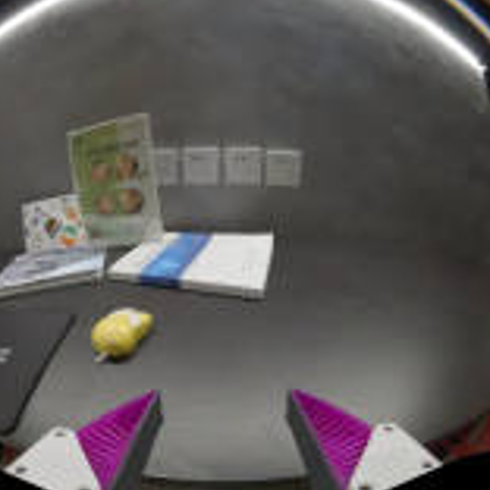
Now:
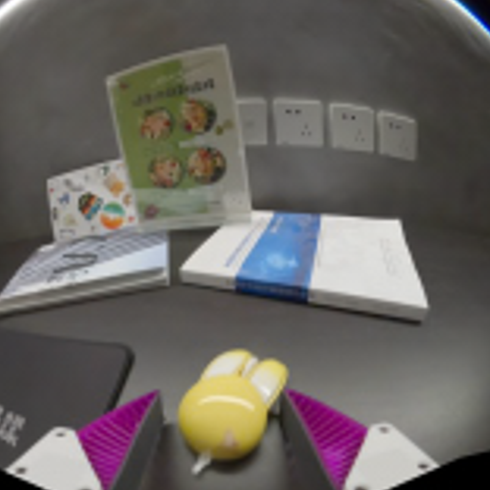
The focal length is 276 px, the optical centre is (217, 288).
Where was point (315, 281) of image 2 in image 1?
[186, 275]
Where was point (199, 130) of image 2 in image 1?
[127, 176]
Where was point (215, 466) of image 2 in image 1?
[109, 360]
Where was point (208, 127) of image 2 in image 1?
[133, 174]
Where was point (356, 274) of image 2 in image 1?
[216, 271]
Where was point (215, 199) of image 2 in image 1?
[137, 225]
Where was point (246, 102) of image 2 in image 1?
[163, 152]
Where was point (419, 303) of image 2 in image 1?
[256, 286]
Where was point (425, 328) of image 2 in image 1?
[263, 304]
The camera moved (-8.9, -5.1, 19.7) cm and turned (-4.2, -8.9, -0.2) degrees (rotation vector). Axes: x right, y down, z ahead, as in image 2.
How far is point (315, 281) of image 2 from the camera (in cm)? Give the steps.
In image 1: (186, 275)
Lens distortion: too large to triangulate
Depth by eye ≈ 29.5 cm
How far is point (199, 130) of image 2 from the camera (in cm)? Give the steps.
In image 1: (127, 176)
Lens distortion: too large to triangulate
Depth by eye ≈ 38.3 cm
